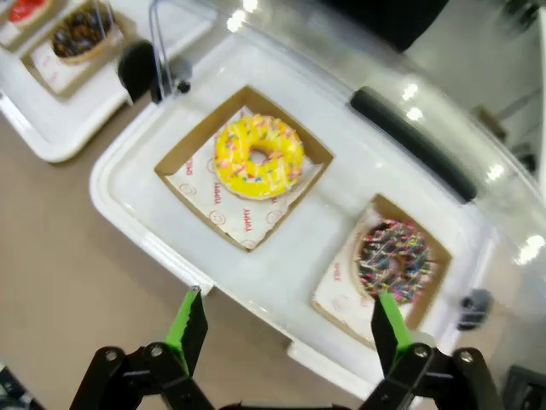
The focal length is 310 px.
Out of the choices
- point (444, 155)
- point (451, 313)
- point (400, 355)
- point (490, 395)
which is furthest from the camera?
point (451, 313)

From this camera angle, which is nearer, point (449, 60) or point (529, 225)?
point (529, 225)

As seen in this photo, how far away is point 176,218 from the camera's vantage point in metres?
0.312

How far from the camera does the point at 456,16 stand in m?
1.865

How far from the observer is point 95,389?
77 millimetres

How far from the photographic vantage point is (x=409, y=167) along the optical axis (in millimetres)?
378

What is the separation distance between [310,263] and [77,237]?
26.2cm

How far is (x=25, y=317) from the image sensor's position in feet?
0.868

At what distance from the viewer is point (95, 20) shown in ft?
1.049

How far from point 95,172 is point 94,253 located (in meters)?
0.088

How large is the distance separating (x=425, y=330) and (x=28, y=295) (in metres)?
0.479

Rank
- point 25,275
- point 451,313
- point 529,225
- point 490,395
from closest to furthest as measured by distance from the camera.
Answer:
1. point 490,395
2. point 529,225
3. point 25,275
4. point 451,313

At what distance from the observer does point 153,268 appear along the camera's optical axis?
1.007 ft

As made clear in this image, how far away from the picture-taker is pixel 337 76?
0.514 feet

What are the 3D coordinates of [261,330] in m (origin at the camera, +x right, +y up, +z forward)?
(-0.013, -0.126, 0.313)

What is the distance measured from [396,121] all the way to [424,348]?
0.111 meters

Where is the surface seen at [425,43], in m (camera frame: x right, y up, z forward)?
(1.014, 1.132, 1.681)

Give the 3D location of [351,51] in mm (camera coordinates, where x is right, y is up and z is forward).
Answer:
(49, 102, 175)

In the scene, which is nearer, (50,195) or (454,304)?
(50,195)

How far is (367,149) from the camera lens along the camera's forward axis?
37.1cm

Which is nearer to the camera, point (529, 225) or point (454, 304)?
point (529, 225)

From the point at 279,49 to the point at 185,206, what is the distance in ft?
0.666

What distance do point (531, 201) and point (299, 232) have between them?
0.235 metres
